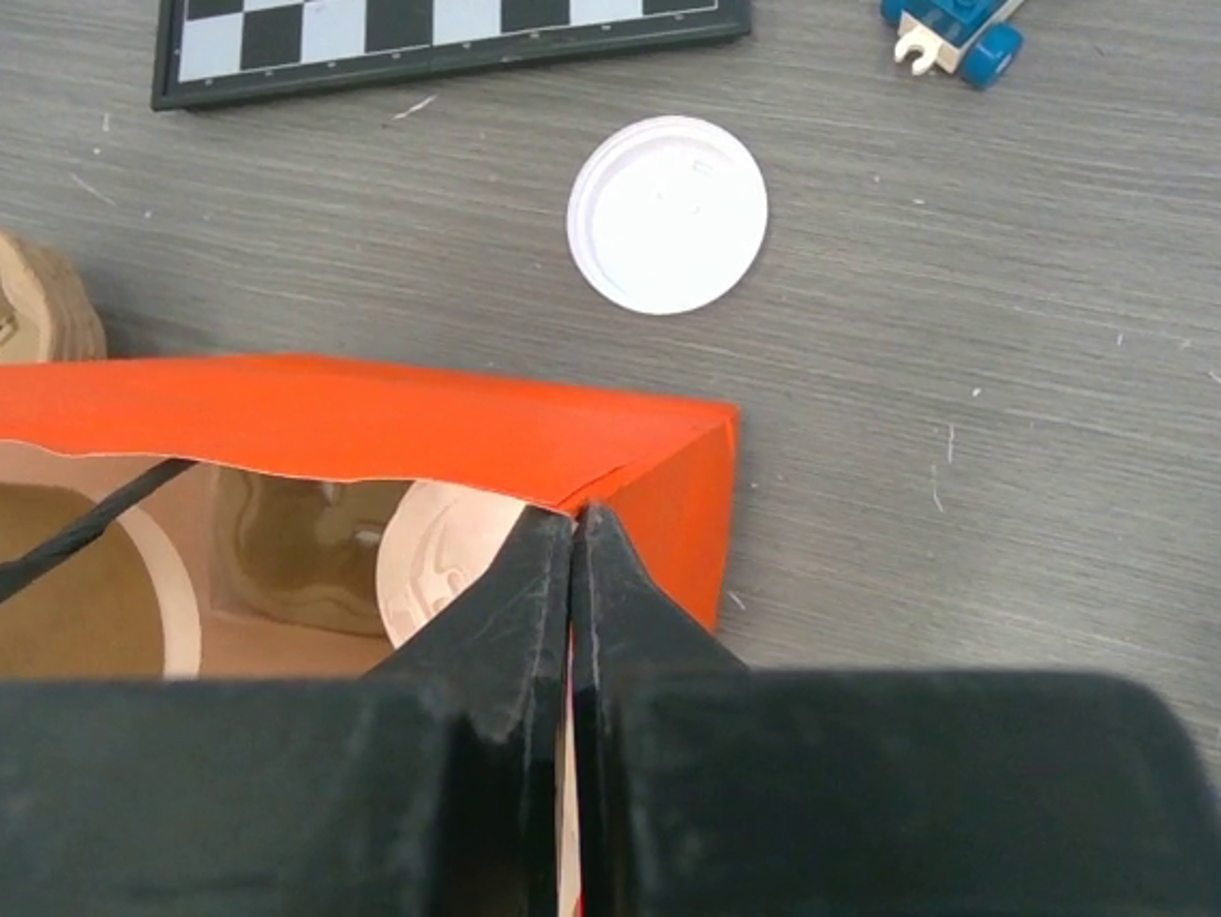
What's the range from the camera to the round white plastic lid @ (667,198)?
a) 24.4 centimeters
b) 43.4 centimeters
b) 43.4 centimeters
how wide would u say the round white plastic lid @ (667,198) is
a) 18.4 centimeters
b) 73.4 centimeters
c) 36.7 centimeters
d) 9.2 centimeters
d) 9.2 centimeters
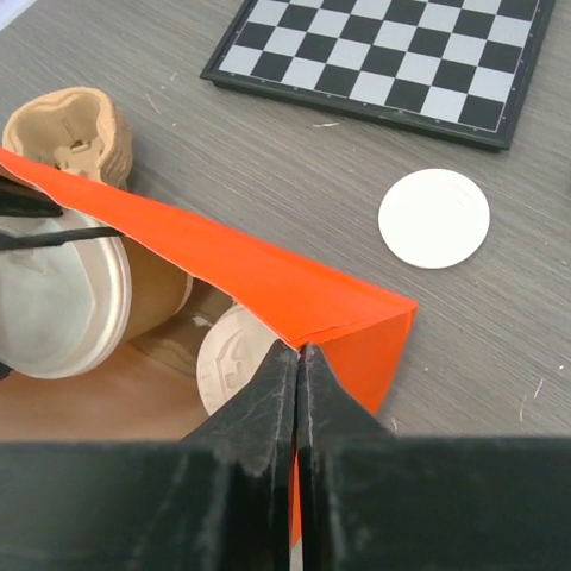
What's the range from the camera to the round white plastic lid @ (434,205)?
a) 44.5 centimeters
b) 70.0 centimeters
a) 44.5 centimeters
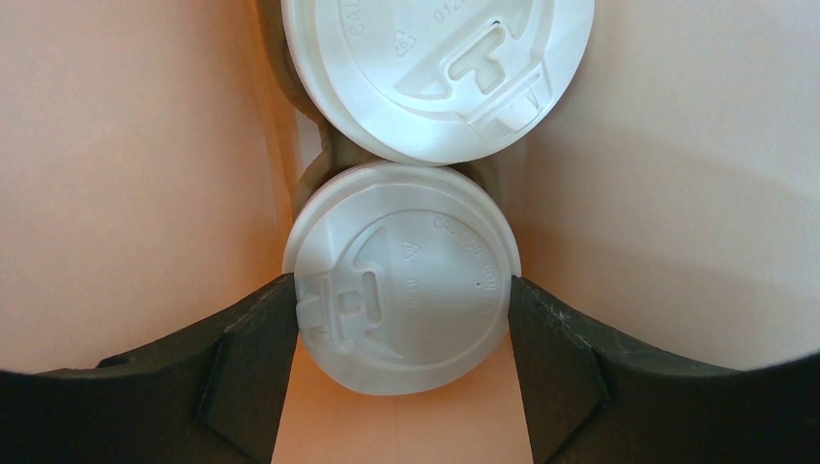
What's the range from the camera to the round white plastic lid @ (402,261)?
a) 14.3 centimeters
b) 6.4 centimeters
c) 4.3 centimeters
d) 9.6 centimeters
a) 14.3 centimeters
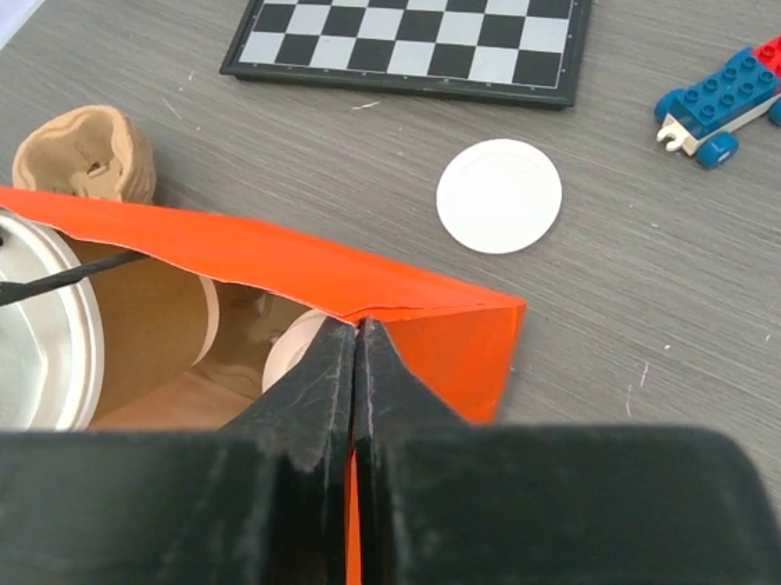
What's the range from the camera to the round white plastic lid @ (498,193)?
a) 31.4 centimeters
b) 46.0 centimeters
b) 46.0 centimeters
